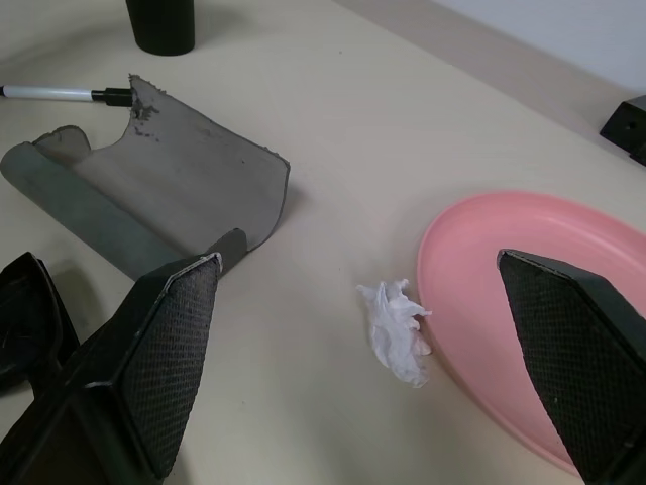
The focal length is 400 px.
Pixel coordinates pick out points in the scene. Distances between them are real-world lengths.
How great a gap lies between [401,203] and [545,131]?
222 millimetres

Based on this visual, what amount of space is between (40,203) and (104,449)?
0.221m

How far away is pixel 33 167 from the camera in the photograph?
0.230 m

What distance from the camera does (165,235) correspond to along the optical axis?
0.247 metres

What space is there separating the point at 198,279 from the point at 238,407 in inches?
4.95

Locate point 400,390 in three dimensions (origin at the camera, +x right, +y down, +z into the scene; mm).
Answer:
(42, 76, 202)

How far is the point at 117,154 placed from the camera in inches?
10.99

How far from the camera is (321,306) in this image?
231 millimetres

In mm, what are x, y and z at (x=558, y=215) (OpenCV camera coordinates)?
(180, -20, 295)

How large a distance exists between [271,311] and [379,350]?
6.3 cm

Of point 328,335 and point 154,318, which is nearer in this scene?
point 154,318

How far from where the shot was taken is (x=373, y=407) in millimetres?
196

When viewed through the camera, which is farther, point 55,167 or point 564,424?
point 55,167

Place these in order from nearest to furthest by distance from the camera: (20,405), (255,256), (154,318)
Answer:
(154,318)
(20,405)
(255,256)

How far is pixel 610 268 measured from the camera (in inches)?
10.80

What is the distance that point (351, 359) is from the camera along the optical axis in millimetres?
211

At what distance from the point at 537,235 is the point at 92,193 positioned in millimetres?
297

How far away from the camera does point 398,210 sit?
0.950ft

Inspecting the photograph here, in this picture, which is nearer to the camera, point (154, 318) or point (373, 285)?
point (154, 318)

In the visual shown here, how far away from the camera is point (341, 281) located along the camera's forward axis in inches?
9.62

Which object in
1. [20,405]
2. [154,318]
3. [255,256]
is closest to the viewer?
[154,318]

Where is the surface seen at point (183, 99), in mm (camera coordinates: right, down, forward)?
(-120, -127, 352)

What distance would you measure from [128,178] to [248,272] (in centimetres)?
11.1
